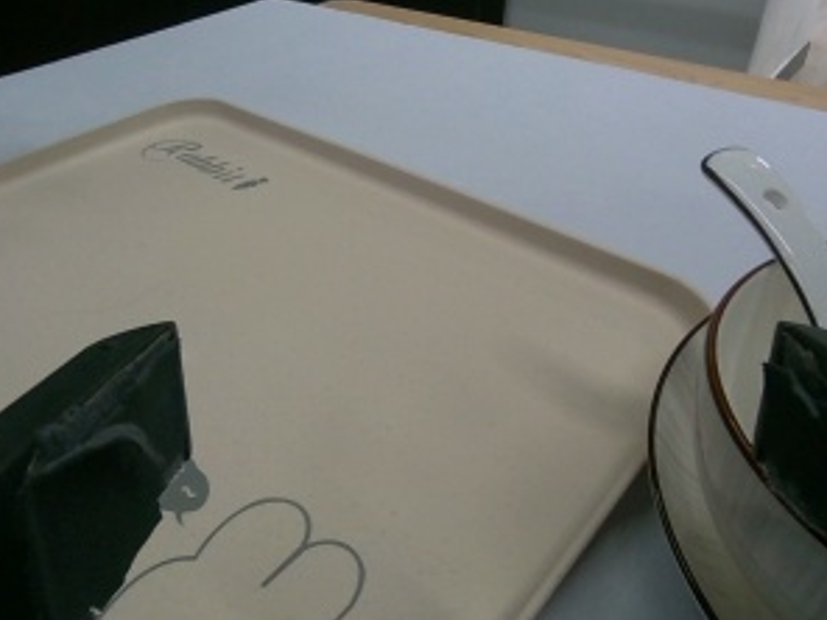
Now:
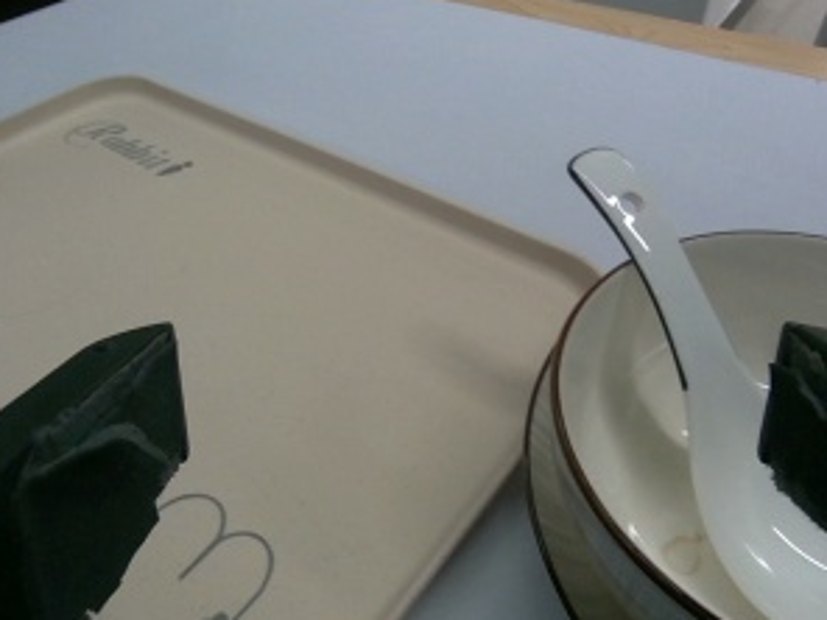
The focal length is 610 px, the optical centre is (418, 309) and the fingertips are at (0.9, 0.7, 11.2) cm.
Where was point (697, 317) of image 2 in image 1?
out of view
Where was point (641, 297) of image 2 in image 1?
[789, 296]
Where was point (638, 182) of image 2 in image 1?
[777, 181]
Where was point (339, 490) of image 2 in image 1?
[433, 502]
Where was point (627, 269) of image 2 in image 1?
[772, 267]
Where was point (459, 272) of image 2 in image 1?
[547, 291]
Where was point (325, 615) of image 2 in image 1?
out of view
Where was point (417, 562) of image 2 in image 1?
[526, 584]
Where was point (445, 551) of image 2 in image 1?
[560, 571]
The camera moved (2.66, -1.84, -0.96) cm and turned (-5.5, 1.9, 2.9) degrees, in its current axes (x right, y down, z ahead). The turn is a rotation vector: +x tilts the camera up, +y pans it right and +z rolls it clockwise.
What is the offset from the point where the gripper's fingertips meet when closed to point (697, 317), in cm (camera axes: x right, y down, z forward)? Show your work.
In image 1: out of view, so can't triangulate
Estimated depth ≈ 15.8 cm
Right of the camera = (x - centre x) * depth / focal length = (697 - 418) * 15.8 / 610 = 7.2 cm
Down from the camera = (y - centre y) * depth / focal length = (317 - 309) * 15.8 / 610 = 0.2 cm
From the fingertips = (right, down, depth) - fingertips = (7.2, 0.2, 15.8) - (0.9, 0.7, 11.2) = (6.3, -0.5, 4.6) cm
Would the fingertips close on that exact spot? no
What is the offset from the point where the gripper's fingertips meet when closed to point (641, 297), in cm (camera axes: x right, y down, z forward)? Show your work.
In image 1: (789, 296)
Lens distortion: small
Corrected for the turn = (789, 296) rotated by (5.5, -1.9, -2.9) degrees = (762, 220)
Parallax in x = 762 - 641 = 121 px
Pixels from centre = 762 - 418 = 344 px
Depth = (focal length * move right - pixels from centre * move ahead) / parallax = (610 * 2.66 - 344 * (-0.96)) / 121 = (1622.6 - (-330.24)) / 121 = 1952.84 / 121 = 16.1 cm
Right of the camera = (x - centre x) * depth / focal length = (641 - 418) * 16.1 / 610 = 5.9 cm
Down from the camera = (y - centre y) * depth / focal length = (297 - 309) * 16.1 / 610 = -0.3 cm
From the fingertips = (right, down, depth) - fingertips = (5.9, -0.3, 16.1) - (0.9, 0.7, 11.2) = (5.0, -1.0, 4.9) cm
Would the fingertips close on that exact spot? no
